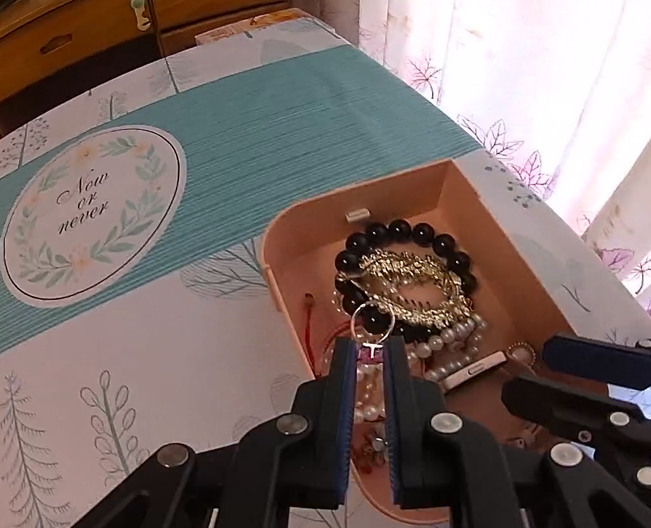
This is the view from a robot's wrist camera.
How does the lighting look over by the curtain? Very bright, slightly washed out
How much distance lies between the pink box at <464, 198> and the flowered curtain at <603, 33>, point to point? ~9.5 in
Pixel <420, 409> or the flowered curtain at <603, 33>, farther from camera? the flowered curtain at <603, 33>
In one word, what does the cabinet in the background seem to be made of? Wood
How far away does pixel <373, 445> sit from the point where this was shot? ~6.9 in
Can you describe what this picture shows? A black gripper holds a ring with a pinkish stone over an open pink box of bracelets and other jewelry, on a table with a plant-patterned cover beside a sheer curtain.
